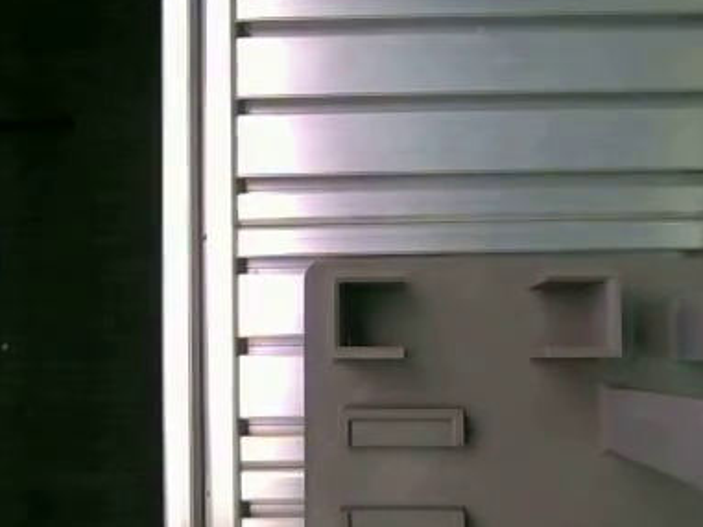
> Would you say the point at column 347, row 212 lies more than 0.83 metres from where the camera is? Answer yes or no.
no
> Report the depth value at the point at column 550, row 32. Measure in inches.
about 14.7 inches
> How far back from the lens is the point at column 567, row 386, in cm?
about 34.4 centimetres
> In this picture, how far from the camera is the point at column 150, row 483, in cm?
about 119.7 centimetres
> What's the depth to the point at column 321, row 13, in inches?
about 15.0 inches
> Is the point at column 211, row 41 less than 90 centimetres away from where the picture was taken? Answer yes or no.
yes
